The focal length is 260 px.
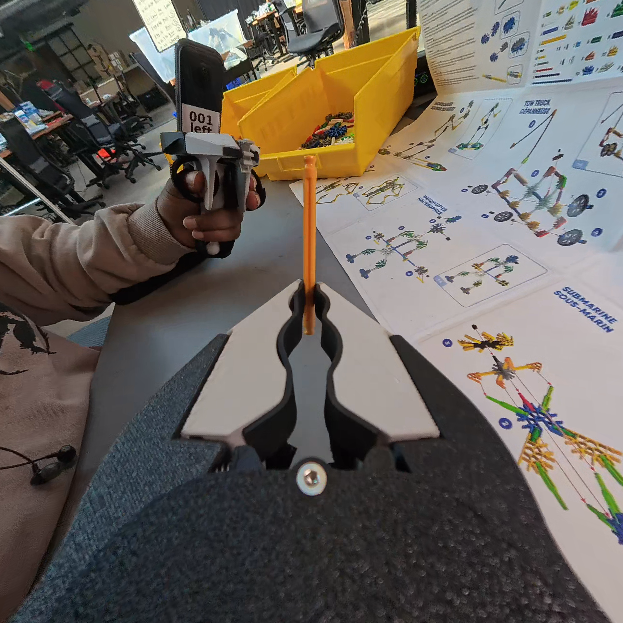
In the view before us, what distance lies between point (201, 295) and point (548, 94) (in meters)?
0.43

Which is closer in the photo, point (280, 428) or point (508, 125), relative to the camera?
point (280, 428)

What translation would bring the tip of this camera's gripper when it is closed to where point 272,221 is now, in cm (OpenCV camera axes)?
(-6.1, -12.6, 25.5)

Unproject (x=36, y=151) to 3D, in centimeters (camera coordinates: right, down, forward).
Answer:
(-282.5, -164.3, 268.1)

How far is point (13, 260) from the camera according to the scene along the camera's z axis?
31.6cm

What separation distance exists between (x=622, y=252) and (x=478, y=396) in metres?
0.16

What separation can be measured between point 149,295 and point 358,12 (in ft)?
14.43

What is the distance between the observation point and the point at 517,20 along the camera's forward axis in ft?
0.88

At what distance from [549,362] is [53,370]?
0.45 meters

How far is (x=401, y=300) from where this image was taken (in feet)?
0.79

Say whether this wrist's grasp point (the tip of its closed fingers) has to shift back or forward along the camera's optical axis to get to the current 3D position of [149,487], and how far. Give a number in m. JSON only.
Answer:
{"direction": "back", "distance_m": 0.099}

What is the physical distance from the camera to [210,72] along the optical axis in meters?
0.27

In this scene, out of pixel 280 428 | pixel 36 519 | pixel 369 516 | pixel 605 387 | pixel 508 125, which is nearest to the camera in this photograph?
pixel 369 516

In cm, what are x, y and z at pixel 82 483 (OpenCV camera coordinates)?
(-20.0, 15.1, 22.9)

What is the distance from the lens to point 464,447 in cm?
6.1

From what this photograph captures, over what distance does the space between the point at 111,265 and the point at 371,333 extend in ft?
1.25

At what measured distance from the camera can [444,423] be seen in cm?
6.6

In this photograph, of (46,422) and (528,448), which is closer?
(528,448)

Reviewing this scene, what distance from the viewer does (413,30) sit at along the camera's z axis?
0.44 metres

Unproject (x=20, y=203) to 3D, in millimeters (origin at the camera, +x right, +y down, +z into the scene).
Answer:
(-3220, -1191, 2893)

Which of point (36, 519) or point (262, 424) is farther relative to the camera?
point (36, 519)

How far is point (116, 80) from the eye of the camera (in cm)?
434.2

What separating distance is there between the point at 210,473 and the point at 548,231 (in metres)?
0.32

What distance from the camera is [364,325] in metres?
0.10

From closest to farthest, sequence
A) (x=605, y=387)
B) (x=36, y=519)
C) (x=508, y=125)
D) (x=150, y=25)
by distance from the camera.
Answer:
(x=605, y=387) < (x=36, y=519) < (x=508, y=125) < (x=150, y=25)

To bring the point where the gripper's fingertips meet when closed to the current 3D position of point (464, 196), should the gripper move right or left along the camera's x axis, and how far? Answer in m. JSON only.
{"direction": "right", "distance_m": 0.176}

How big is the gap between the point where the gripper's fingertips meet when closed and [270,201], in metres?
0.35
